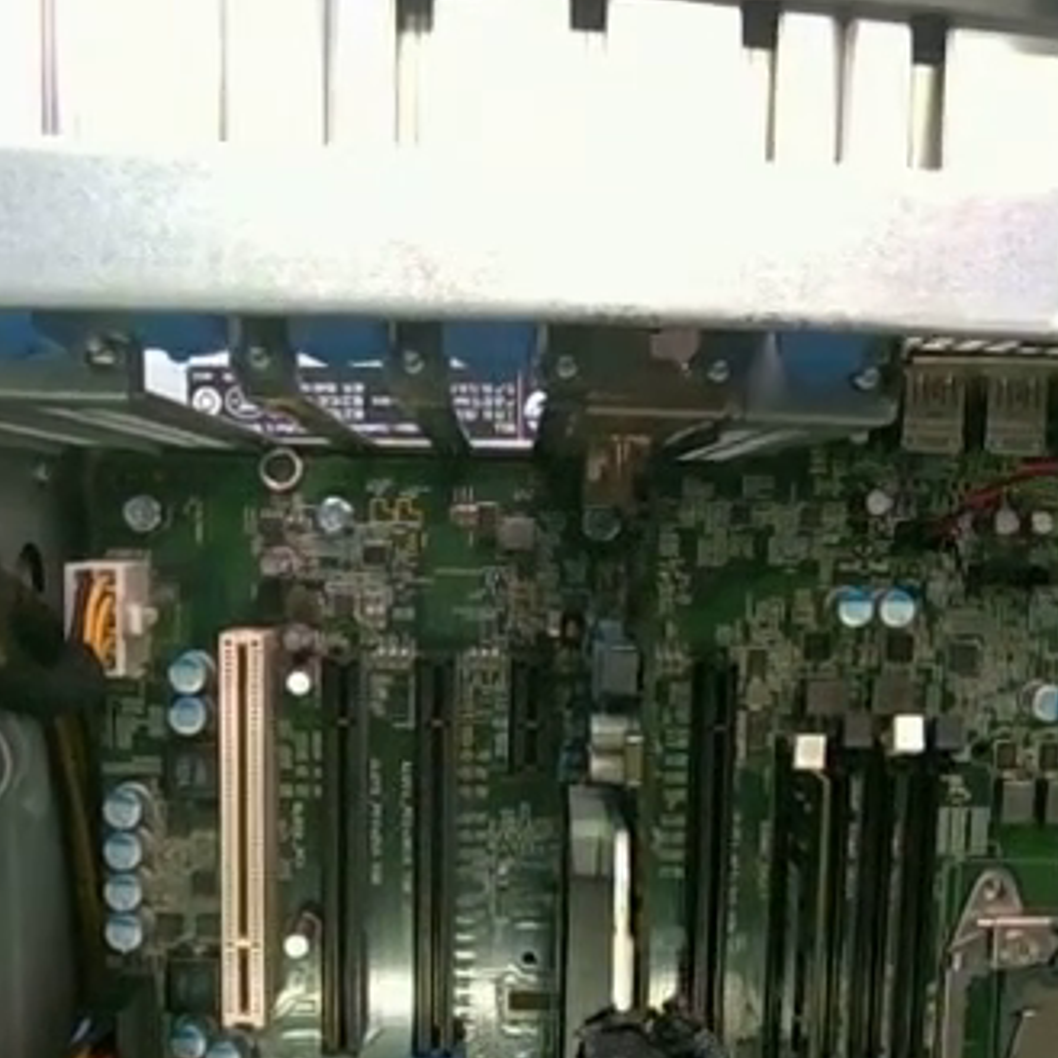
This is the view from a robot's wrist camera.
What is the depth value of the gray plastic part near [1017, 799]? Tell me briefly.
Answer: It's roughly 288 millimeters from the lens.
